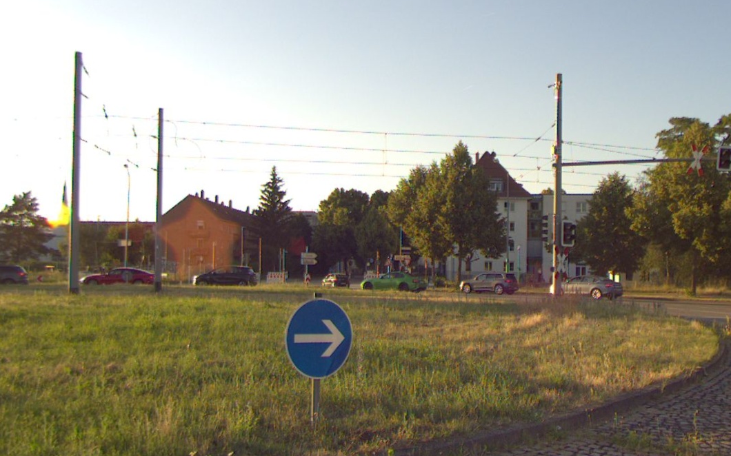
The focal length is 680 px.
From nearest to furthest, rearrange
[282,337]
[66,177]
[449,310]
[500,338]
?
[282,337] < [500,338] < [449,310] < [66,177]

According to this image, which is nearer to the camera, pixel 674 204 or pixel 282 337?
pixel 282 337

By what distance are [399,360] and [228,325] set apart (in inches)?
163

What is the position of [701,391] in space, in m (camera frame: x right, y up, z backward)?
(3.73, -1.74, -7.31)

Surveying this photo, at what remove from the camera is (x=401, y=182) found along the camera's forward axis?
6880cm

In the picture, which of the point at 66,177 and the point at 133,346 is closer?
the point at 133,346

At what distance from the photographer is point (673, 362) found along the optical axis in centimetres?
853

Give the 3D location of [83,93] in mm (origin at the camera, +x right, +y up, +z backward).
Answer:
(-10485, 4828, -26114)

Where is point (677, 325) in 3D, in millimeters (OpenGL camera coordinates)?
(6556, -1963, -13891)

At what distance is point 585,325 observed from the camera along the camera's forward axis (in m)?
13.6

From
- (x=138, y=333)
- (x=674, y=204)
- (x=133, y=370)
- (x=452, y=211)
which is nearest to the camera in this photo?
(x=133, y=370)

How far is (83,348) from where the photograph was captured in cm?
827

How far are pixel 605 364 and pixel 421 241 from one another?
53.5 m

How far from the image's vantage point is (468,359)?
26.9 feet

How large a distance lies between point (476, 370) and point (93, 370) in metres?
3.97

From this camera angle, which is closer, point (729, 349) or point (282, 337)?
point (282, 337)

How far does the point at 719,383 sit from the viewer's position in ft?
25.1

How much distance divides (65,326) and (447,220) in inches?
1850

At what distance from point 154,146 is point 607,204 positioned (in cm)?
4055

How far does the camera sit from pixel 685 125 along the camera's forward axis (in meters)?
45.9

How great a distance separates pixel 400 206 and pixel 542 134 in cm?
4087

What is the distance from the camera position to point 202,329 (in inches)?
418

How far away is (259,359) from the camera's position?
7.84 m
